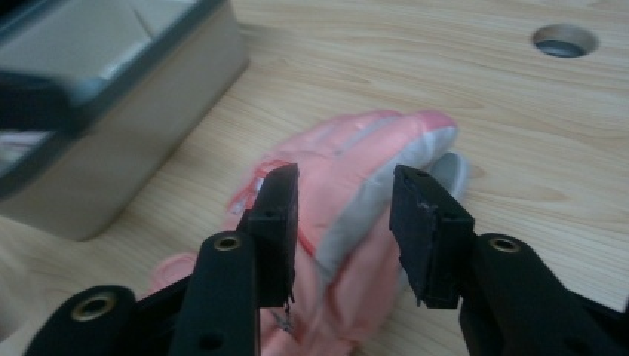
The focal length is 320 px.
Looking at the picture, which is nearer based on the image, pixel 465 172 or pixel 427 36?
pixel 465 172

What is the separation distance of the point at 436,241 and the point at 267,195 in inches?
1.68

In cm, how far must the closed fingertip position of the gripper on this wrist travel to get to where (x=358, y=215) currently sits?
1.6

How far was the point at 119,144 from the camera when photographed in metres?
0.24

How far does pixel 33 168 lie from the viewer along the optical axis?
19.4 cm

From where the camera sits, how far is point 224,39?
0.981 feet

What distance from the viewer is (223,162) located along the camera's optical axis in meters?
0.28

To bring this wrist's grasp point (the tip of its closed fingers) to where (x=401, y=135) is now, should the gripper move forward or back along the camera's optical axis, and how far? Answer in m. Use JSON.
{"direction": "forward", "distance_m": 0.030}

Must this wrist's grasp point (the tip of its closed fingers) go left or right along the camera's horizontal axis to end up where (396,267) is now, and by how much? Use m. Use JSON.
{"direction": "right", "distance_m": 0.030}

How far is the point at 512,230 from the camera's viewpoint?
202 mm

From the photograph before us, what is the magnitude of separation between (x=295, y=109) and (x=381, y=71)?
8.9 cm

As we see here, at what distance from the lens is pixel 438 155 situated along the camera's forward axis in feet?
0.52

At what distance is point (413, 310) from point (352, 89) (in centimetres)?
19.4

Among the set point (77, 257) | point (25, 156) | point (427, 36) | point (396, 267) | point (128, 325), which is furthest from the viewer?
point (427, 36)

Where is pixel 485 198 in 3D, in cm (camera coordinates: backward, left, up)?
(-21.7, -11.6, -1.4)

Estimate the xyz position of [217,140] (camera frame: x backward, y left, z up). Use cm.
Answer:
(-29.3, 8.8, 3.4)

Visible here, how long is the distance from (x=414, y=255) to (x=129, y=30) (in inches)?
17.72

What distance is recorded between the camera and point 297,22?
0.38 metres

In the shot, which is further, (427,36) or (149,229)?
(427,36)

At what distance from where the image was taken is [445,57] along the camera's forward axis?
300 millimetres

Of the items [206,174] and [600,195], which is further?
[206,174]

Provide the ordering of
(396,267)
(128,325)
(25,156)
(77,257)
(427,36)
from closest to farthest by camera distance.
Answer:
1. (128,325)
2. (396,267)
3. (25,156)
4. (77,257)
5. (427,36)

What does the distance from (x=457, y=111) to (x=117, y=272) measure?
0.29m

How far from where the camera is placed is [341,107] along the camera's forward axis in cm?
28.8

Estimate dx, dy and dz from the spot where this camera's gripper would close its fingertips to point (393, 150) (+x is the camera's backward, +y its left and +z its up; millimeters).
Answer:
(-24, -25, 18)

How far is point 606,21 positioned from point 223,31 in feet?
1.13

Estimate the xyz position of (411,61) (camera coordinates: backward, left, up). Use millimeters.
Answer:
(-305, -93, 110)
